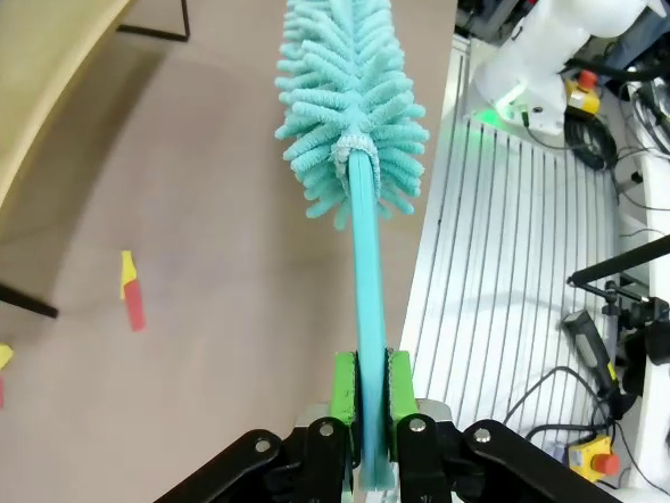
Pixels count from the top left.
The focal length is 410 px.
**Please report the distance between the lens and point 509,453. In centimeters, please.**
Point 509,453 sits about 8.8 centimeters away.

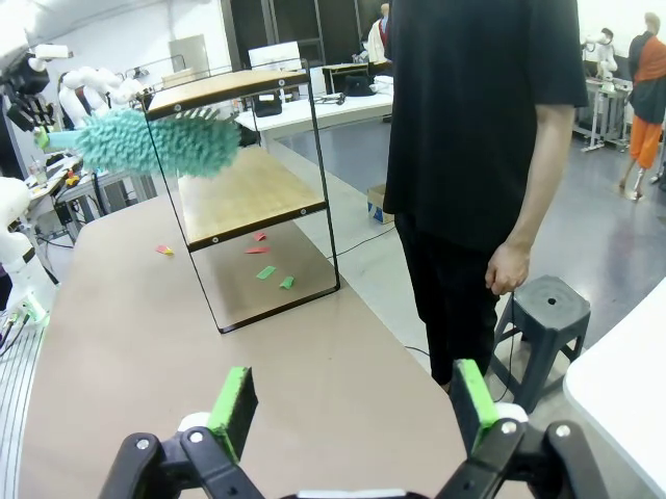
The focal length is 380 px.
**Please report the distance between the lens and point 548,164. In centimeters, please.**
Point 548,164 sits about 51.2 centimeters away.

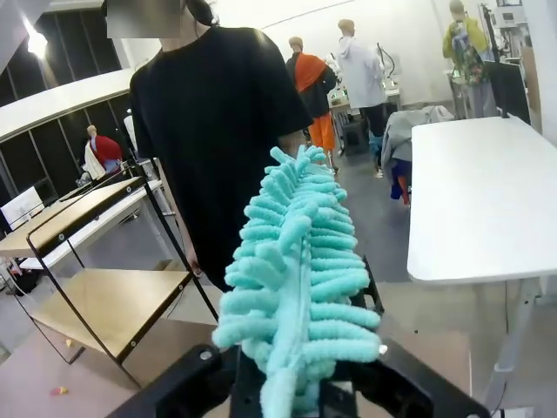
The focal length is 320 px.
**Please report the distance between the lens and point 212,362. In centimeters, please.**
Point 212,362 sits about 9.2 centimeters away.

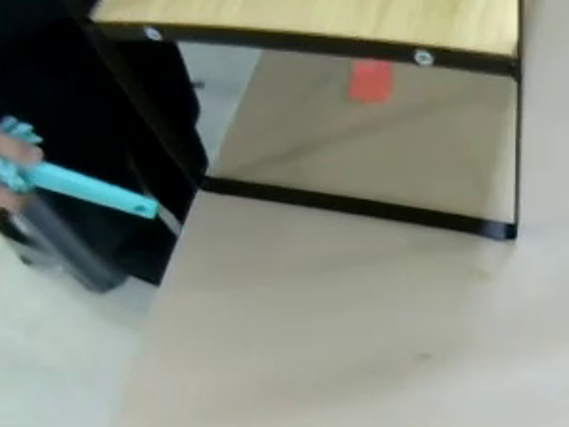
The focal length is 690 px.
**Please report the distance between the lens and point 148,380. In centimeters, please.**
Point 148,380 sits about 40.4 centimeters away.

